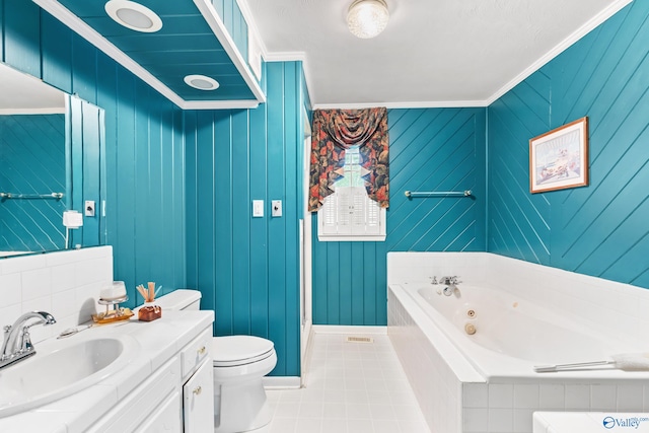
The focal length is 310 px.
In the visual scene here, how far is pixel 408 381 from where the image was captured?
2268mm

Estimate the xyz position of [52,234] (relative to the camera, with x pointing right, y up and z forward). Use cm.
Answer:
(-108, -7, 123)

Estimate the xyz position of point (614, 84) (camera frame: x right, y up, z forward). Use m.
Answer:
(1.62, 0.74, 1.73)

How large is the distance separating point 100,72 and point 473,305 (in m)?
3.18

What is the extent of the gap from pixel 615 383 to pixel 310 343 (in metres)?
2.18

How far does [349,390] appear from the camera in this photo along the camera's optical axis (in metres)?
2.16

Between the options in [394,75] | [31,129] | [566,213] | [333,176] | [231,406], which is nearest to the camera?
[31,129]

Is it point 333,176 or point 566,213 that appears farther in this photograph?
point 333,176

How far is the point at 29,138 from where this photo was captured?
114 centimetres

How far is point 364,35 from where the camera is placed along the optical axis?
180 cm

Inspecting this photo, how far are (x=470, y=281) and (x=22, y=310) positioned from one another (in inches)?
129

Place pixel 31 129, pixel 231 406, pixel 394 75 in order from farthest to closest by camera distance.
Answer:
pixel 394 75, pixel 231 406, pixel 31 129

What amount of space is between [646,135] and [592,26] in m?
0.79

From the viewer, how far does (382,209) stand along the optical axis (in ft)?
10.5

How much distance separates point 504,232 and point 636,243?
4.06 feet

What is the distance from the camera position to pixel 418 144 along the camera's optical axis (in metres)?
3.17

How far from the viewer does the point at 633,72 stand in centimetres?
163

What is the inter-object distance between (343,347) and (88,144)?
8.17 ft

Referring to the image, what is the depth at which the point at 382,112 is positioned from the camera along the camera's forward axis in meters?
3.13

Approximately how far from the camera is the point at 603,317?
1.77 m

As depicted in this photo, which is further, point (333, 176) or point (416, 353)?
point (333, 176)

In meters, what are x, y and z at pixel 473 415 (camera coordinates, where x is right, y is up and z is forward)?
(0.63, -0.84, 1.30)

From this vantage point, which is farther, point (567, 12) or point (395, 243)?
point (395, 243)
